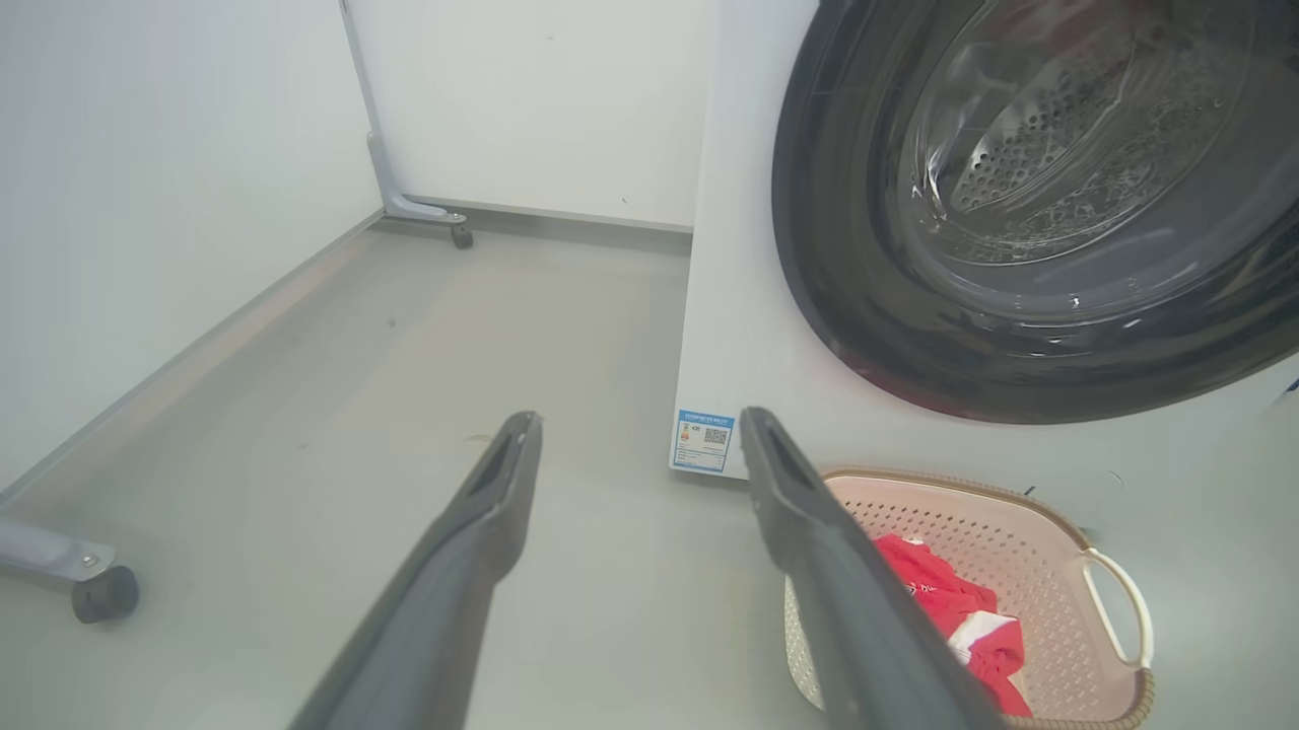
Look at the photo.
1. What's the camera depth reading for the blue-edged label near column 705, row 429?
about 24.9 in
2. To grasp the blue-edged label near column 705, row 429, what opening width is needed?
about 2.7 in
3. Estimate how far from the lens the basket is.
about 21.7 in
